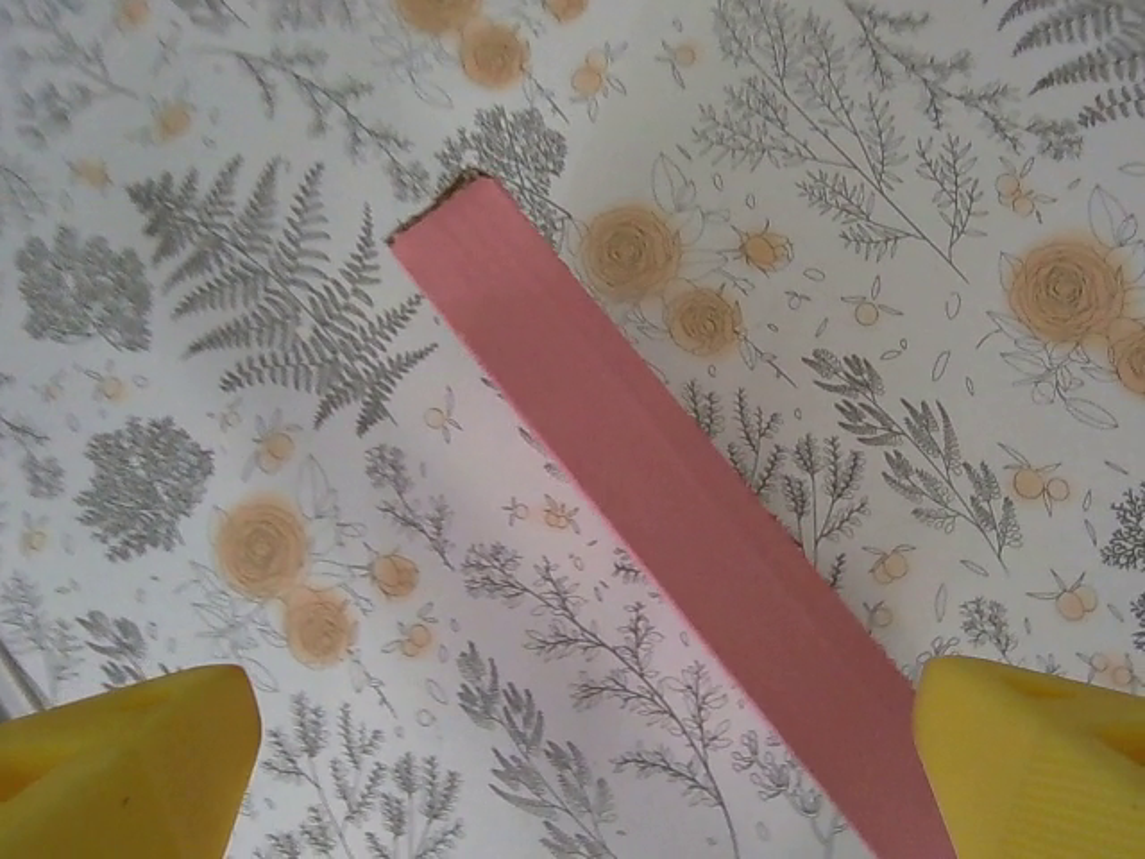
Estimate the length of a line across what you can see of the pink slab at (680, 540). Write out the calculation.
Real span ≈ 2.8 cm
Endpoints: (646, 569), (745, 488)
Span in the image = sqrt((745 - 646)^2 + (569 - 488)^2) = 128 px
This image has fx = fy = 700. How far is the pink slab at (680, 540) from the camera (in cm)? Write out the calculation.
Distance from the camera = focal length * real span / span in the image = 700 * 2.8 / 128 = 15.3 cm
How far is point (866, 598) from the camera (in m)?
0.268
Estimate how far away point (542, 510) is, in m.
0.280
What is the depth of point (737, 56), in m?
0.291
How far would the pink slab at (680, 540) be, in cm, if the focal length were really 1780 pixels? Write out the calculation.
Distance from the camera = focal length * real span / span in the image = 1780 * 2.8 / 128 = 38.9 cm
